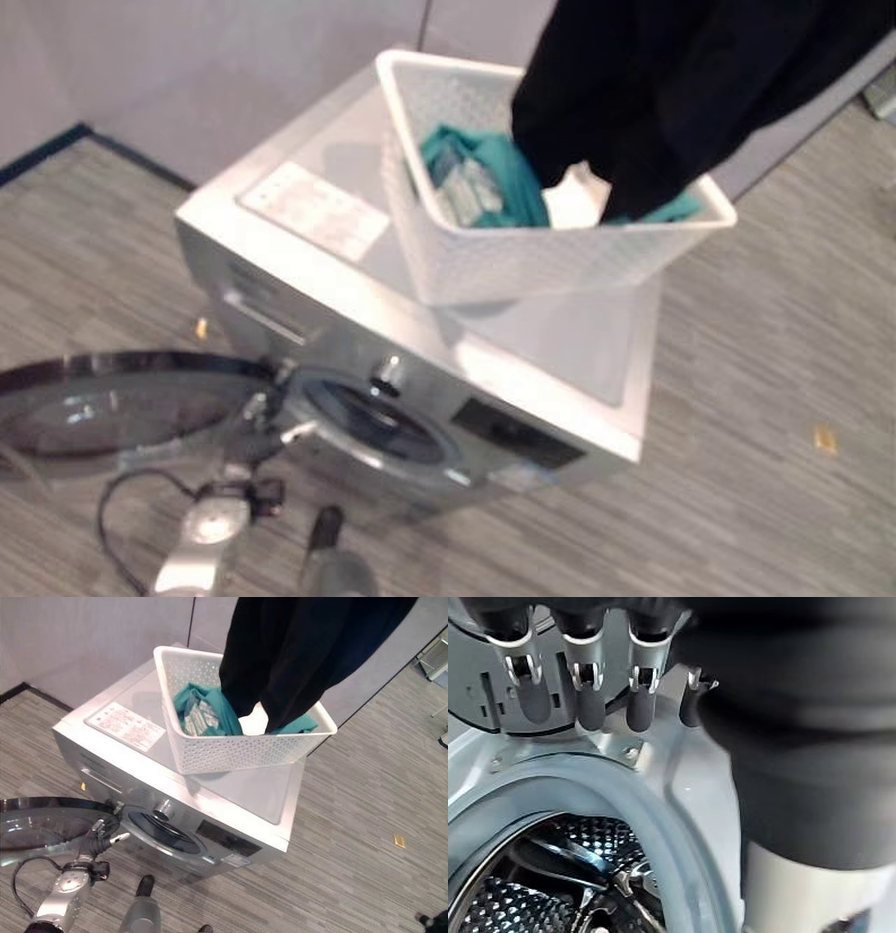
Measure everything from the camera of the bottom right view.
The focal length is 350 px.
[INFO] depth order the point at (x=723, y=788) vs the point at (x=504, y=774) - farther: point at (x=504, y=774)
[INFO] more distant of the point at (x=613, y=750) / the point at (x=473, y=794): point at (x=473, y=794)
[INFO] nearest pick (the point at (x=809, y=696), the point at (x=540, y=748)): point at (x=809, y=696)
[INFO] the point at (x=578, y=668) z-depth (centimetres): 16.0
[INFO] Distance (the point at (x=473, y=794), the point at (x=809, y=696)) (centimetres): 35.8
